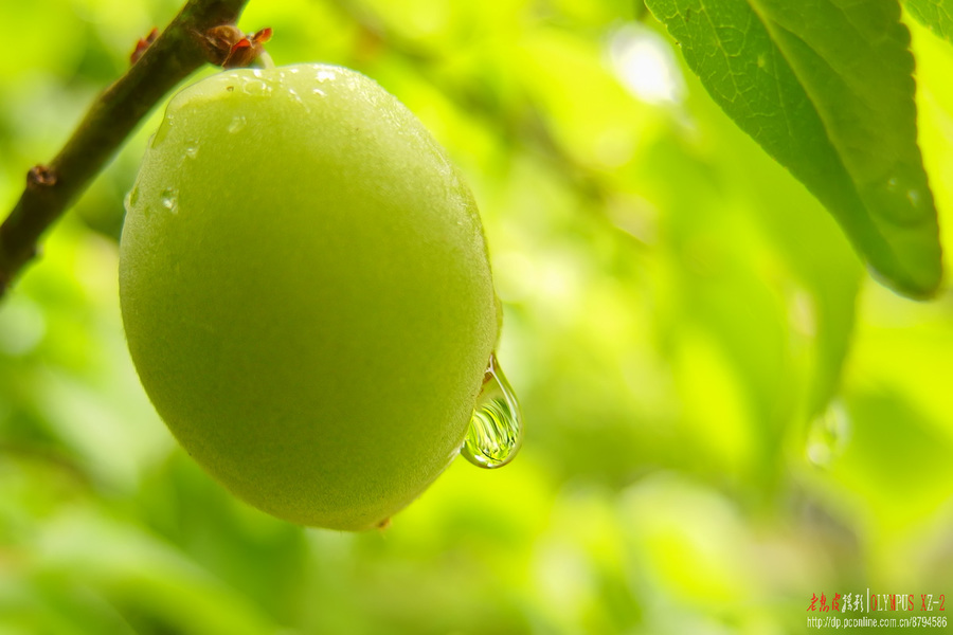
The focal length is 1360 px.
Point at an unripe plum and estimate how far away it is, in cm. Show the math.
Position in the image: (307, 293)
Endpoints: (253, 71), (364, 528)
Span in the image = √((364 − 253)² + (528 − 71)²) = 470 px
Real span ≈ 2.9 cm
Depth = focal length × real span ÷ span in the image = 1360 × 2.9 ÷ 470 = 8.4 cm
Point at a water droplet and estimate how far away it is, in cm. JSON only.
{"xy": [493, 422], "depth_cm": 9.7}
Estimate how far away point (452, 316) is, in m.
0.09
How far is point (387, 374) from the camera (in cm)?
8.3
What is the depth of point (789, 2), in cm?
8.6
